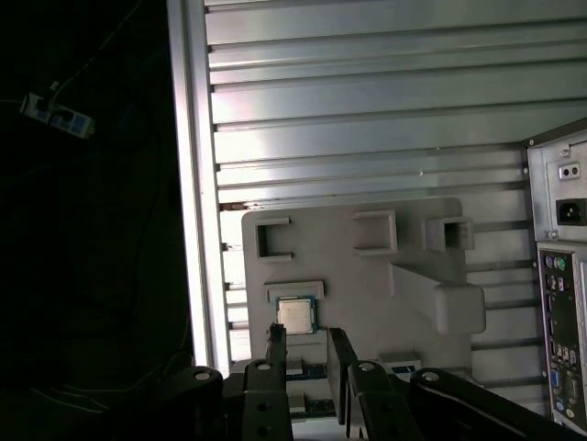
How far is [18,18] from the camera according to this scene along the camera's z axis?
3.958ft

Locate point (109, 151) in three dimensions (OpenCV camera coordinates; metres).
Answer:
(-0.608, -0.255, 1.206)

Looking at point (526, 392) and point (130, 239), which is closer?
point (526, 392)

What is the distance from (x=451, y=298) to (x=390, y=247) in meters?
0.108

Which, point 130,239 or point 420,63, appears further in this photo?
point 130,239

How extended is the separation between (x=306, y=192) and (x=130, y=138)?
1.040 metres

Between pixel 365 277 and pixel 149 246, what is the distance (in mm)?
1014

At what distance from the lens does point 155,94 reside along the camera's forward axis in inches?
47.48

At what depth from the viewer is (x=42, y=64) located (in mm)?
1204

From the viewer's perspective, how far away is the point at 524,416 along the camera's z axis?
0.288 ft

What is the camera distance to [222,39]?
364 mm

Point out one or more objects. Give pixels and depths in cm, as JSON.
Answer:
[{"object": "cpu", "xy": [295, 315], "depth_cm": 34.6}, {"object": "light grey fixture plate", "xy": [368, 275], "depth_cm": 35.8}]

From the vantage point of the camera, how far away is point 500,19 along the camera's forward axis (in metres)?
0.359

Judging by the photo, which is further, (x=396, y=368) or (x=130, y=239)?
(x=130, y=239)

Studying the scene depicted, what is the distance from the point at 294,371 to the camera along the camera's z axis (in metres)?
0.336

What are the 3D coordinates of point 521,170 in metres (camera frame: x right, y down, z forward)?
(0.231, -0.057, 0.362)

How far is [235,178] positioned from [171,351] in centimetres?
102.8

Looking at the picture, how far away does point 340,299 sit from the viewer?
359 mm
